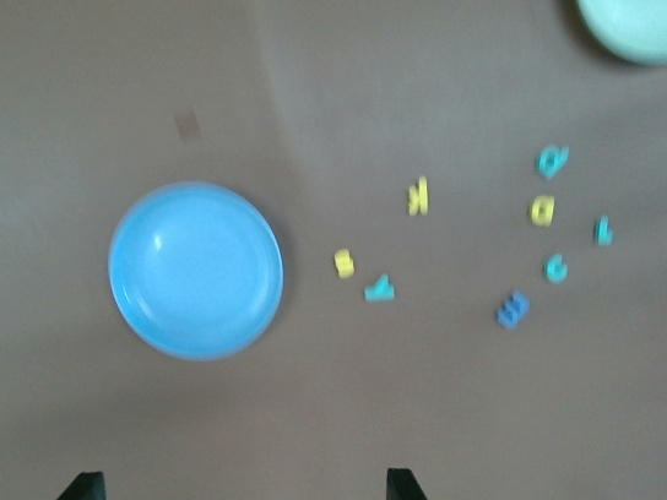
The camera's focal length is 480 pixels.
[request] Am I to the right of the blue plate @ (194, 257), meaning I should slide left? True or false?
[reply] True.
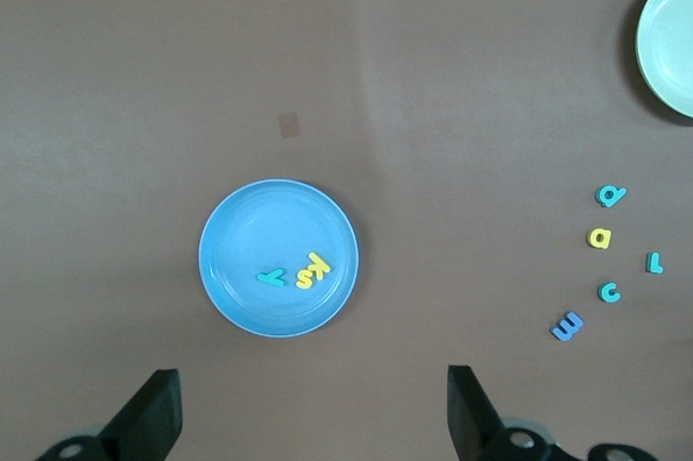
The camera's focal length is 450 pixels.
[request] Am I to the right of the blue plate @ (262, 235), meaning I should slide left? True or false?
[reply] True.
